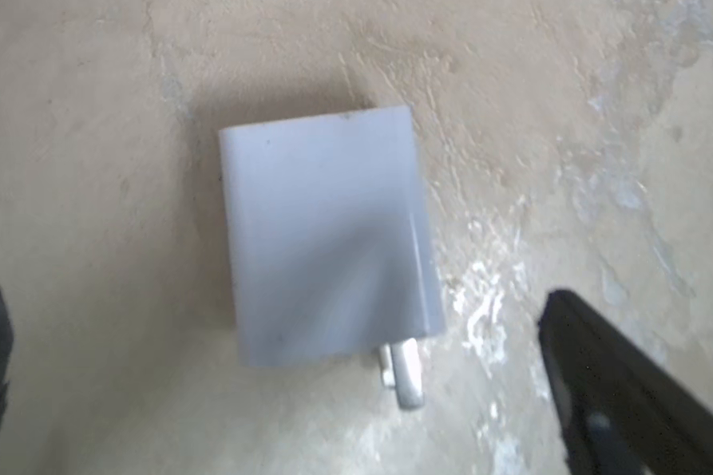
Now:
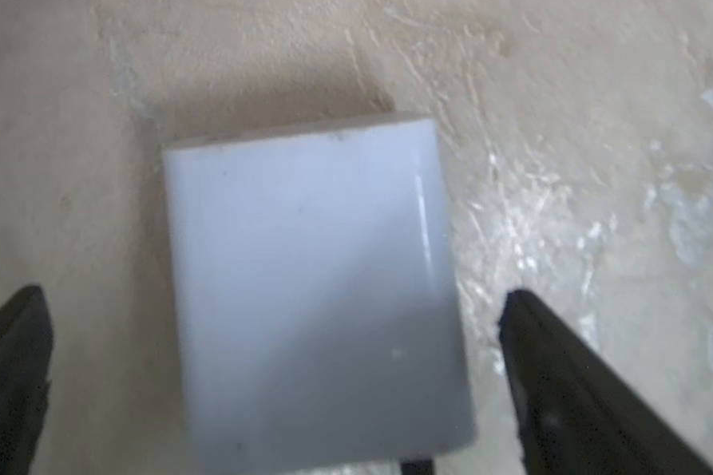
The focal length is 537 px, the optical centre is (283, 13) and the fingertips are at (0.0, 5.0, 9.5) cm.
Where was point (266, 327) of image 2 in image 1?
[298, 253]
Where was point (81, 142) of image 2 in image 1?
[137, 137]
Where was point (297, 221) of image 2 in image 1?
[319, 177]
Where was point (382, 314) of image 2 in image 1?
[383, 243]
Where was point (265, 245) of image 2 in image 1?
[296, 194]
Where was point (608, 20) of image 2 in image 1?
[523, 48]
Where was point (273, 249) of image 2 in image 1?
[302, 197]
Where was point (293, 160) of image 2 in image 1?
[315, 133]
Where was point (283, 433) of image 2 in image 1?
[313, 329]
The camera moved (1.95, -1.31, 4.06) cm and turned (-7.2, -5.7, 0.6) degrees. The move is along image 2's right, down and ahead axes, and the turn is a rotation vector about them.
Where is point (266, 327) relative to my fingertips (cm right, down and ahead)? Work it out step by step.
Same point in image 1: (298, 253)
Lens distortion: small
With the camera's turn undone = (298, 253) rotated by (7.2, 5.7, -0.6) degrees = (352, 177)
Parallax in y = 177 − 327 = -150 px
Pixels from centre = 177 − 13 = 164 px
Depth = (focal length × move down − pixels from centre × move ahead) ÷ parallax = (537 × (-1.31) − 164 × 4.06) ÷ (-150) = (-703.47 − 665.84) ÷ (-150) = -1369.31 ÷ (-150) = 9.1 cm
Right of the camera ≈ -0.3 cm
Down from the camera ≈ 5.0 cm
Offset = (right, down, depth) − fingertips = (-0.3, 5.0, 9.1) − (0.0, 5.0, 9.5) = (-0.3, 0.0, -0.4) cm
Between the fingers? yes
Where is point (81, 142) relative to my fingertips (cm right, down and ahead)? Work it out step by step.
Same point in image 1: (137, 137)
Lens distortion: small
With the camera's turn undone = (137, 137) rotated by (7.2, 5.7, -0.6) degrees = (196, 67)
Parallax in x = 196 − 81 = 115 px
Pixels from centre = 196 − 283 = -87 px
Depth = (focal length × move right − pixels from centre × move ahead) ÷ parallax = (537 × 1.95 − (-87) × 4.06) ÷ 115 = (1047.15 − (-353.22)) ÷ 115 = 1400.37 ÷ 115 = 12.2 cm
Right of the camera ≈ -4.6 cm
Down from the camera ≈ 2.7 cm
Offset = (right, down, depth) − fingertips = (-4.6, 2.7, 12.2) − (0.0, 5.0, 9.5) = (-4.6, -2.3, 2.7) cm
Between the fingers? no
